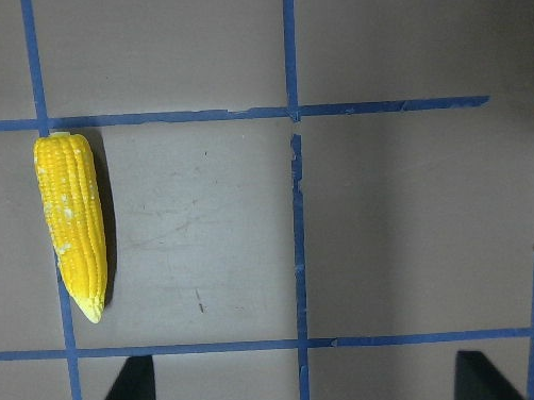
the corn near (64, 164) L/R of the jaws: left
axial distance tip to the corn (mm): 277
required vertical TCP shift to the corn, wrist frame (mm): 47 up
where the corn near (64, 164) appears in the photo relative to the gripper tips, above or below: above
